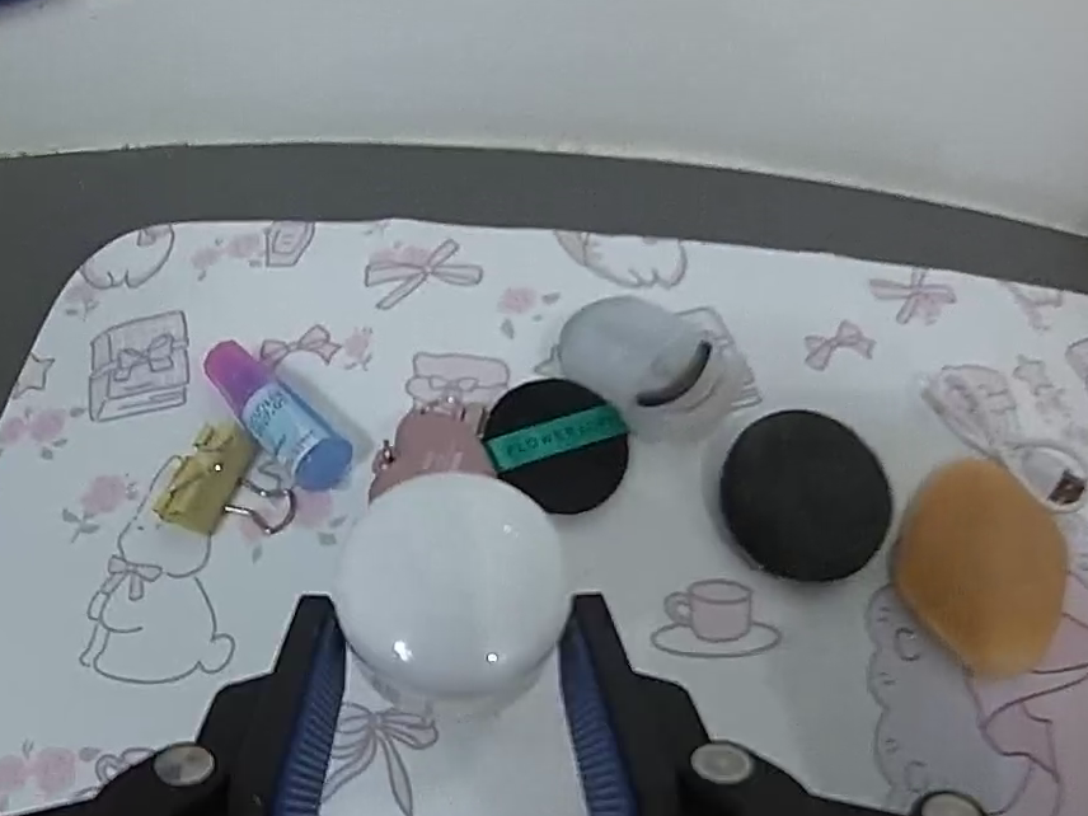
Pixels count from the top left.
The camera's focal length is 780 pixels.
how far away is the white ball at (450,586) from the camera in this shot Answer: approximately 0.108 metres
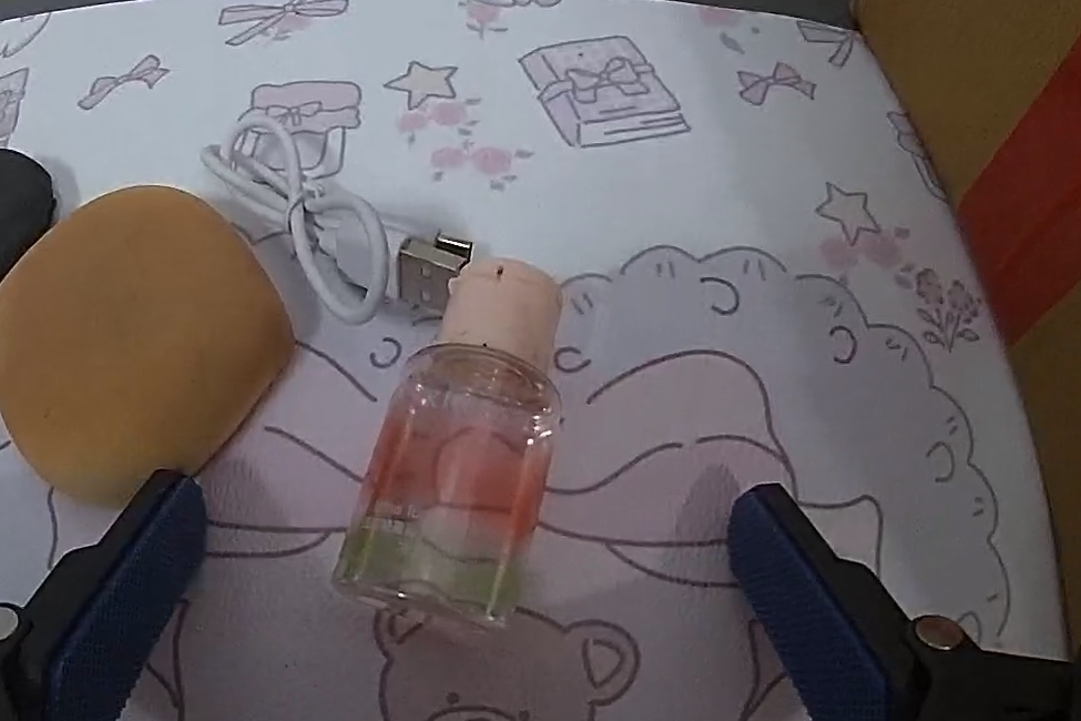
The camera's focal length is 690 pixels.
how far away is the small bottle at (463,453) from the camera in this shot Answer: approximately 0.105 metres
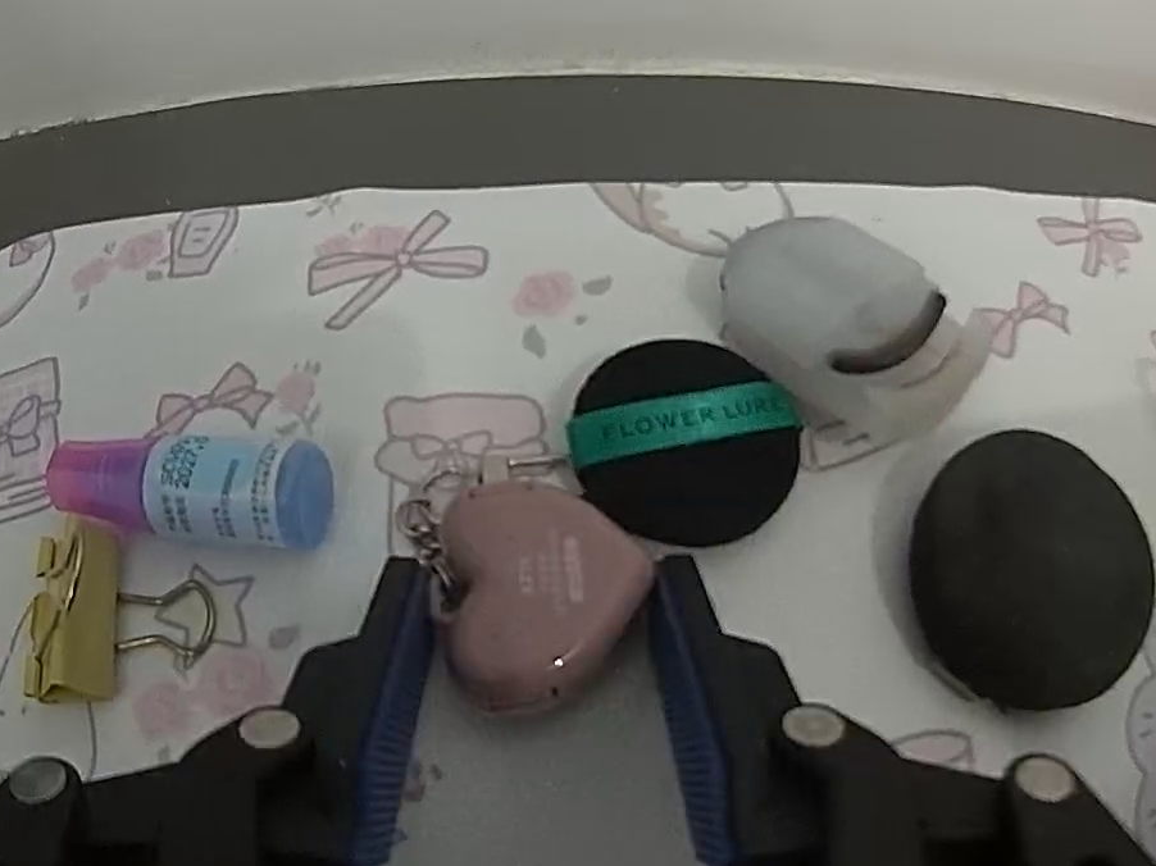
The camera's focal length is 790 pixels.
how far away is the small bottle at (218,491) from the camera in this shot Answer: approximately 0.124 metres
